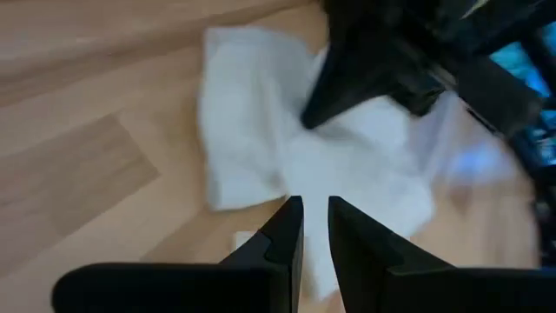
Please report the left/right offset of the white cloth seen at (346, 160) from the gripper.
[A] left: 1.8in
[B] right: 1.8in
[B]
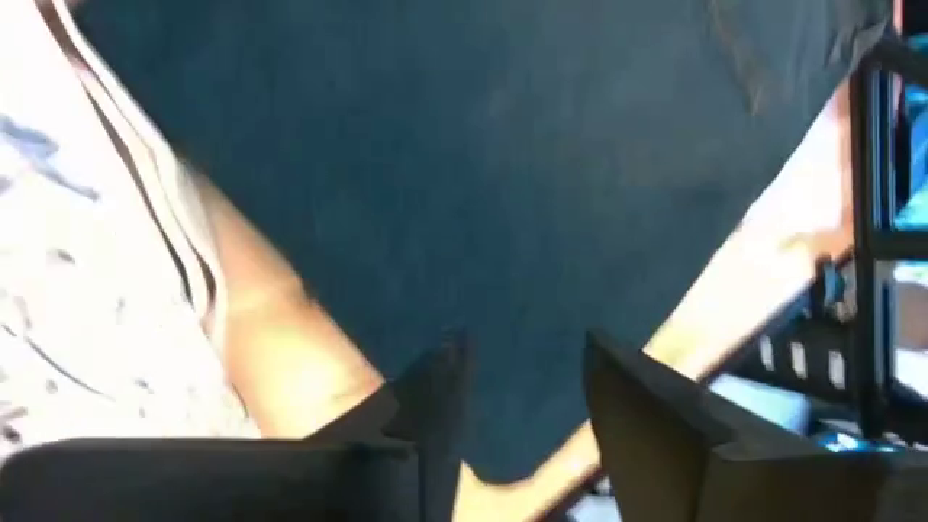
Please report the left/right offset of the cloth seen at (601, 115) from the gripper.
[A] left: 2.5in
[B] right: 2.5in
[B]
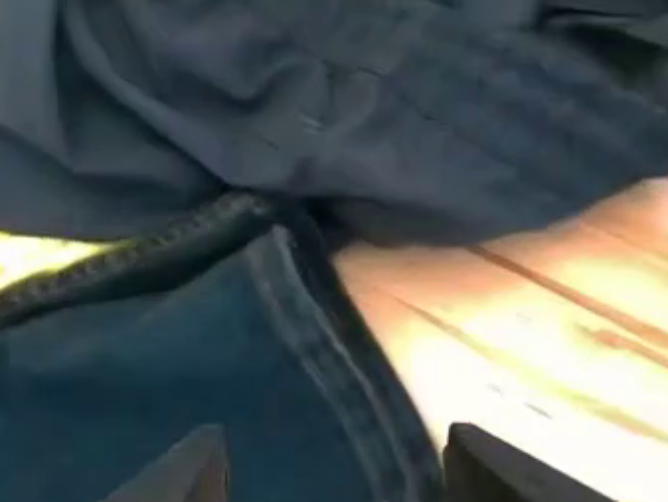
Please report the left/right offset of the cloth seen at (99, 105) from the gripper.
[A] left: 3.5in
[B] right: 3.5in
[A]
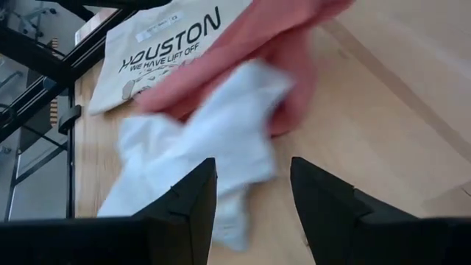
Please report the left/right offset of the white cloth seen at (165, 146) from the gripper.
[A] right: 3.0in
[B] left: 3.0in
[B]
